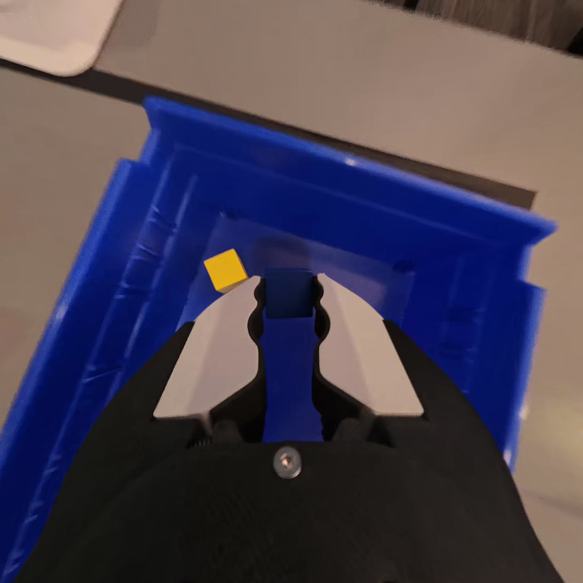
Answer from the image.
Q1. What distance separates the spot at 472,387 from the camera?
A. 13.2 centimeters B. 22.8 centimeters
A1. A.

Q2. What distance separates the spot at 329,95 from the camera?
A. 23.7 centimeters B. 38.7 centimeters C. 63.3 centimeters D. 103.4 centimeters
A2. A.

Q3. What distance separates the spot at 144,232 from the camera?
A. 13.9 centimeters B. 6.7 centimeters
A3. A.

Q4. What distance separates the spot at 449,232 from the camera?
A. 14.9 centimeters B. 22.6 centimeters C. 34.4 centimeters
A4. A.

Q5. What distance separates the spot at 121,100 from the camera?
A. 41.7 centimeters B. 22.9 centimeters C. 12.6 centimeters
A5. B.

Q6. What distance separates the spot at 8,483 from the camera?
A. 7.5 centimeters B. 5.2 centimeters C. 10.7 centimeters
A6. C.

